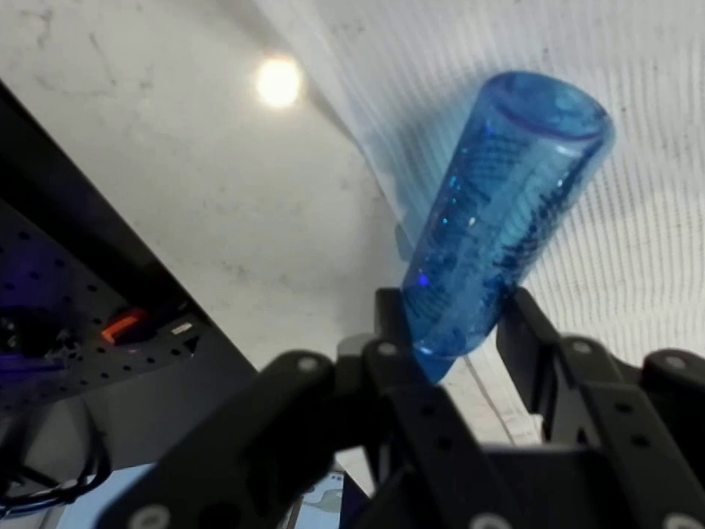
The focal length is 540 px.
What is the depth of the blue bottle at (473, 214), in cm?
13.8
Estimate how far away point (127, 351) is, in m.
0.374
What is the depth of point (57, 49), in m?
0.137
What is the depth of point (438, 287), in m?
0.151
